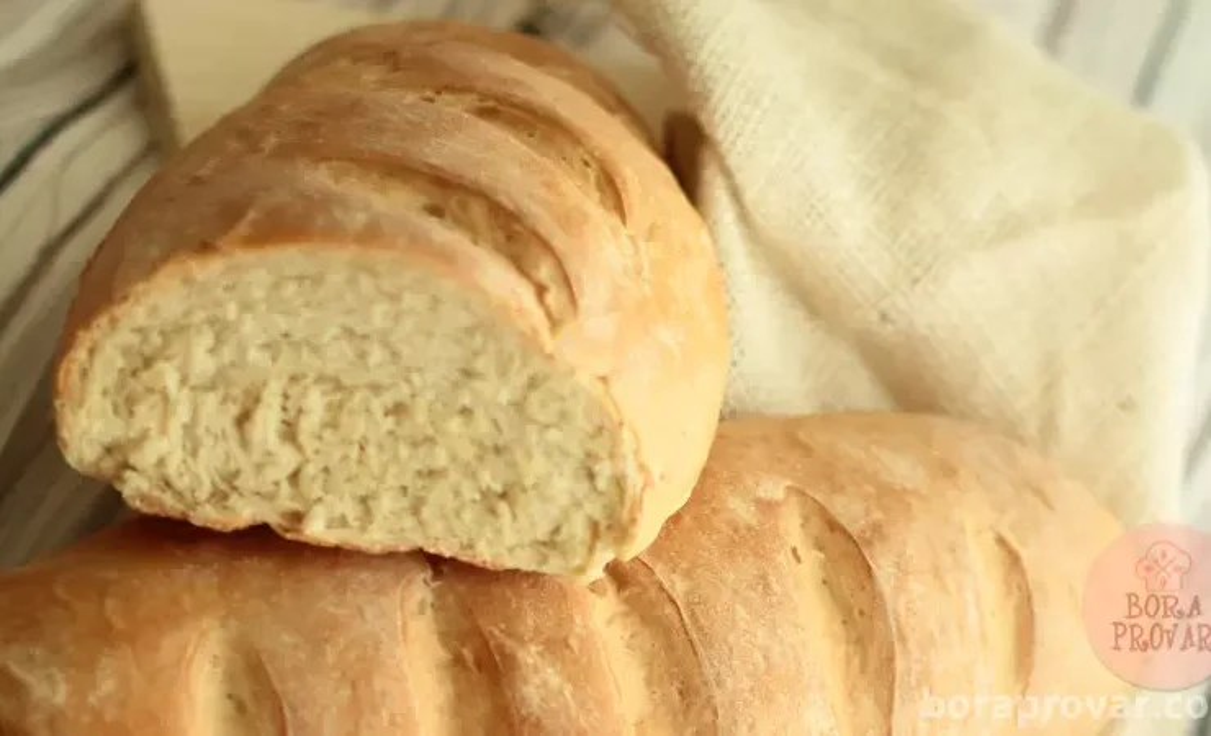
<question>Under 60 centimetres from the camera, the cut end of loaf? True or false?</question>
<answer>True.</answer>
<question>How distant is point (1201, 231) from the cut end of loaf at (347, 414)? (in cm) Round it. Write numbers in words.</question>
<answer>Twenty-two centimetres.</answer>
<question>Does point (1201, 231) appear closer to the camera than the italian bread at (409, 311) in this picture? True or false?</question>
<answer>False.</answer>
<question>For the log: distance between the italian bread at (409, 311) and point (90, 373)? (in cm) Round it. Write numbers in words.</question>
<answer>Six centimetres.</answer>
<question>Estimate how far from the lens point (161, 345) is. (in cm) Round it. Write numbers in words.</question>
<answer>Thirty centimetres.</answer>
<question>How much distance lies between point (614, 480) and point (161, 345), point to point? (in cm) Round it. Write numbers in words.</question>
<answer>Eight centimetres.</answer>
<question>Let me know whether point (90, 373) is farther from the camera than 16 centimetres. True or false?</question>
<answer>True.</answer>
